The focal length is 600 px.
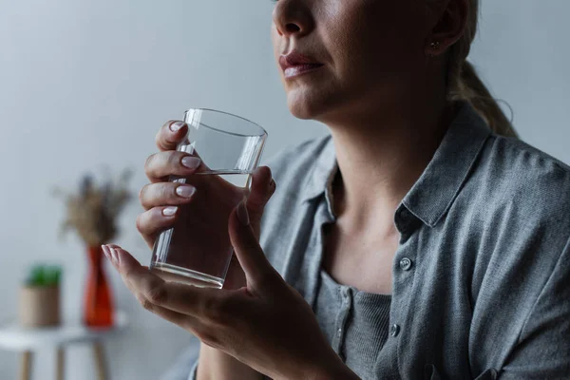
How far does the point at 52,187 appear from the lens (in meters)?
2.87

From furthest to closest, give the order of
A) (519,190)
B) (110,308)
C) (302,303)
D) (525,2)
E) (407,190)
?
1. (110,308)
2. (525,2)
3. (407,190)
4. (519,190)
5. (302,303)

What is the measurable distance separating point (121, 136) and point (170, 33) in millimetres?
543

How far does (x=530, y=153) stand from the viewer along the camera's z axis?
42.4 inches

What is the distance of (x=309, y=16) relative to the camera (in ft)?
3.34

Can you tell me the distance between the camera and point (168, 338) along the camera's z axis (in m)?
2.90

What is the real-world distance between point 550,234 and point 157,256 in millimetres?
612

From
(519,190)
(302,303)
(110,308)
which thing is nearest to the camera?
(302,303)

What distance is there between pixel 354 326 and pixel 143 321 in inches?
79.0

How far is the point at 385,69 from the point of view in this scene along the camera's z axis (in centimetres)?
105

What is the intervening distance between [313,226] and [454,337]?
1.37 feet

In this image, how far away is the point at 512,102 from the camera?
85.0 inches

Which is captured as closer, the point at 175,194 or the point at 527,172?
the point at 175,194

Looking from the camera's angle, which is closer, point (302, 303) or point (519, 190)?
point (302, 303)

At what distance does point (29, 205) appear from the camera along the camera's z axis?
9.45 ft

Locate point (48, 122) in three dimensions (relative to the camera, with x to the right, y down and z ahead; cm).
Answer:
(-113, -33, 286)

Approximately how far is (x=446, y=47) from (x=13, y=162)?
7.79ft

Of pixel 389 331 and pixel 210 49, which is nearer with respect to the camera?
pixel 389 331

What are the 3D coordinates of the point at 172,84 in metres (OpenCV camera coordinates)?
(-0.54, -0.50, 2.84)

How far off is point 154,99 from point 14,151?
72cm

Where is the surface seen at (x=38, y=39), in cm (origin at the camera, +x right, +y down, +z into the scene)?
(-117, -72, 284)

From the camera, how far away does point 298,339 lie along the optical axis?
2.75ft

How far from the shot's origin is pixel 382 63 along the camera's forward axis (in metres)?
1.04
